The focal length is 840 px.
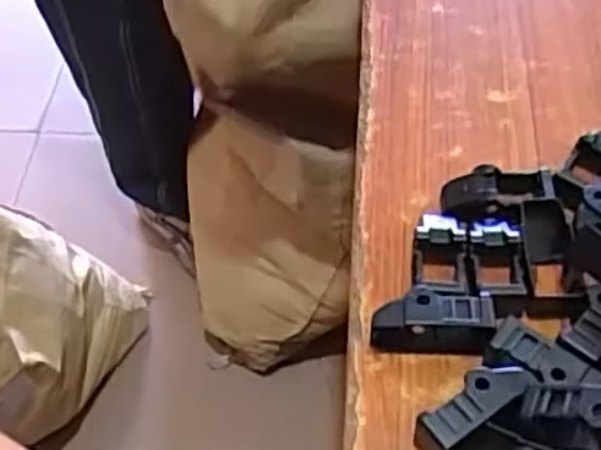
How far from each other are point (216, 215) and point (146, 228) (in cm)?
17.9

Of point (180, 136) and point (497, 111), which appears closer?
point (497, 111)

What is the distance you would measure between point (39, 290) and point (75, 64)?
0.255 metres

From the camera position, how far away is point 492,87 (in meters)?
0.440

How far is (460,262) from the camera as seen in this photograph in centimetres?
36.5

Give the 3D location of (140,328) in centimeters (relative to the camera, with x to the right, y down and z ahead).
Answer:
(-19.5, 12.6, 101.8)

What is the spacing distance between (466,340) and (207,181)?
619mm

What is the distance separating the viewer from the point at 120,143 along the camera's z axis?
97.7cm

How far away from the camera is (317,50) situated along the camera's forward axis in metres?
0.667

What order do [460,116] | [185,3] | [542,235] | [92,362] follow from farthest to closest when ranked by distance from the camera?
[92,362] > [185,3] > [460,116] > [542,235]

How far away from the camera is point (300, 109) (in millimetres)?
788

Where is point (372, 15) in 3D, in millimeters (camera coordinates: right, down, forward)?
(41, -120, 480)

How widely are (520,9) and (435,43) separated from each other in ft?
0.166

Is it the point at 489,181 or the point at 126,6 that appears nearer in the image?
the point at 489,181

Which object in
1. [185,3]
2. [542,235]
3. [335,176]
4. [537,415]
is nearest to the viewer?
[537,415]

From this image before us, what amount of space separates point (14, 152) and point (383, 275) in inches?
39.04

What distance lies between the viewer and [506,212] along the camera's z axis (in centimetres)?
38.2

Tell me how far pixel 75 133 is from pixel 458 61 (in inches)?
33.79

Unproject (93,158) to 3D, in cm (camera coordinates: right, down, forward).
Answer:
(-29.8, -9.6, 120.8)

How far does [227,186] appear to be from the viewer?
0.919 metres

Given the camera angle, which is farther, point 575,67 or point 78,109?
point 78,109

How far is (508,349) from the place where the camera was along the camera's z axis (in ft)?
1.085

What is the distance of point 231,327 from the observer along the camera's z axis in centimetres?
96.4
